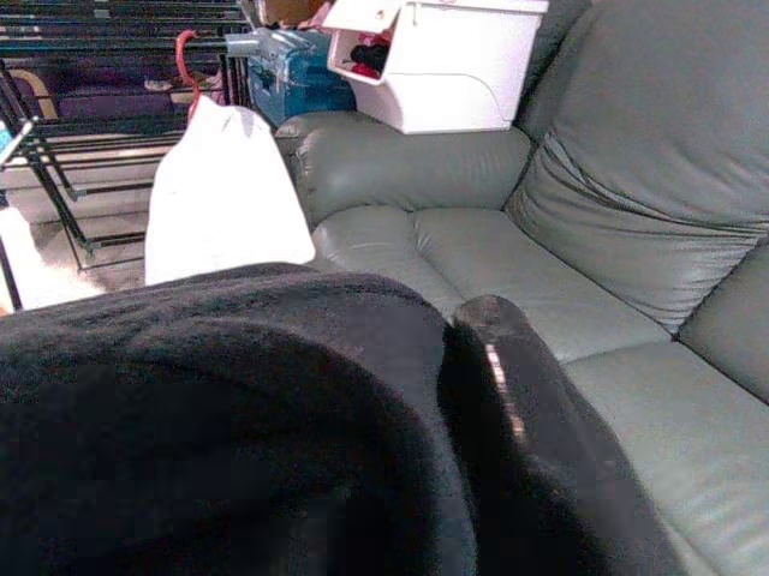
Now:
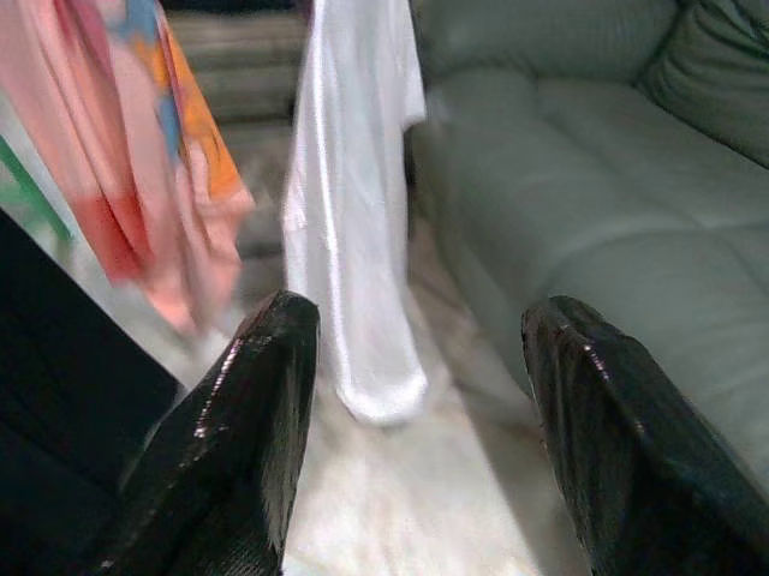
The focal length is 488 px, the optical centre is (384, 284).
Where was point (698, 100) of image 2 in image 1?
[550, 230]
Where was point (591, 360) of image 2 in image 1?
on the gripper
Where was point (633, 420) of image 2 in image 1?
on the gripper
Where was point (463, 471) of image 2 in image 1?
out of view
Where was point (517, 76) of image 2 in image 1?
[395, 212]
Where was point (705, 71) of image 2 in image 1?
[553, 206]
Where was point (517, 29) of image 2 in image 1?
[392, 172]
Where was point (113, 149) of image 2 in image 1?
out of view
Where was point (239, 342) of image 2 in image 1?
on the gripper
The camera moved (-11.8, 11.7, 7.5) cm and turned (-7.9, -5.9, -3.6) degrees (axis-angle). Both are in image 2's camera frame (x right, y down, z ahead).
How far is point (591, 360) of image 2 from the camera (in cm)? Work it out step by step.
In image 1: it moves with the camera, so can't triangulate
Depth ≈ 7.2 cm
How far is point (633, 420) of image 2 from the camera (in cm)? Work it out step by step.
In image 1: it moves with the camera, so can't triangulate
Depth ≈ 6.2 cm
